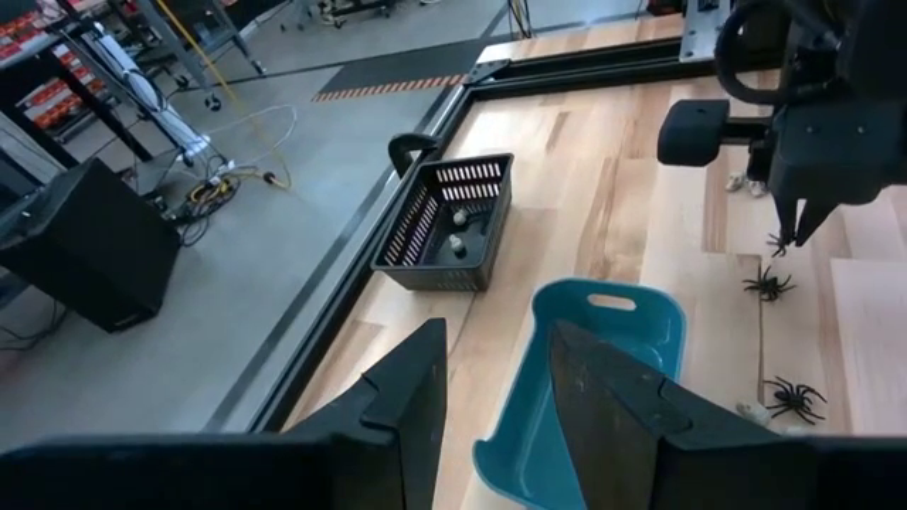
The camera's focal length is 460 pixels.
To push the dark spider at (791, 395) off the nearer of the photo's left and right edges, which side of it do I poke, left or right? left
If the gripper sweeps from the far left of the camera view to the far right, does it pass the dark spider after or before passing its current position? after
